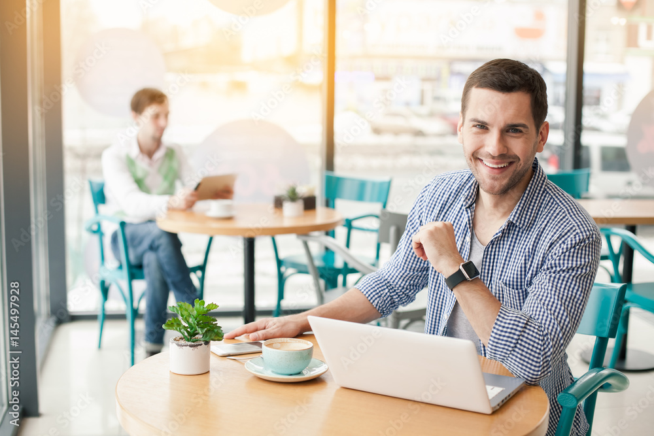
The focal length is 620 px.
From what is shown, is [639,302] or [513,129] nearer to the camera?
[513,129]

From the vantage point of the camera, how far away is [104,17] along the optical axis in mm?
3998

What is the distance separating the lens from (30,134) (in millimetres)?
2668

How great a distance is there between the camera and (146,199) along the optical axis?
3.51m

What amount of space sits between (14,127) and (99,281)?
53.3 inches

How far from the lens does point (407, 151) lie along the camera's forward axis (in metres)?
4.54

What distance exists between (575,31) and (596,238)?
12.1 feet

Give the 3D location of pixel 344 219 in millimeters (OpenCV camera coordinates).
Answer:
(97, 7, 3480)

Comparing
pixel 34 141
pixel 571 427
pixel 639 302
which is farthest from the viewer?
pixel 34 141

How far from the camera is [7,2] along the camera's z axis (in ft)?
8.24

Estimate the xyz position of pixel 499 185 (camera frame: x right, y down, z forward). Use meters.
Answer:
(0.42, -0.08, 1.53)

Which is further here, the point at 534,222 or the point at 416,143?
the point at 416,143

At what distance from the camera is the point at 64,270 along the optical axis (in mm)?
4176

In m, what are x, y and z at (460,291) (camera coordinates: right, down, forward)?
(0.29, 0.16, 1.34)

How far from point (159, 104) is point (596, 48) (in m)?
3.20

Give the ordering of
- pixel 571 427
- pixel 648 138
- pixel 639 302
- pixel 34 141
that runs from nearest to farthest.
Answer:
pixel 571 427 < pixel 639 302 < pixel 34 141 < pixel 648 138

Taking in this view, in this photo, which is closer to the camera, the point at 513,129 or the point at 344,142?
the point at 513,129

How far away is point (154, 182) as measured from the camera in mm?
4012

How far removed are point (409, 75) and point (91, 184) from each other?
2.29 metres

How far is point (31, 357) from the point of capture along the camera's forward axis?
2.72 metres

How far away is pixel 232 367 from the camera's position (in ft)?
4.23

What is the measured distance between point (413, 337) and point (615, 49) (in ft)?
14.4

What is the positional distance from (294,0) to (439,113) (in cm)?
130
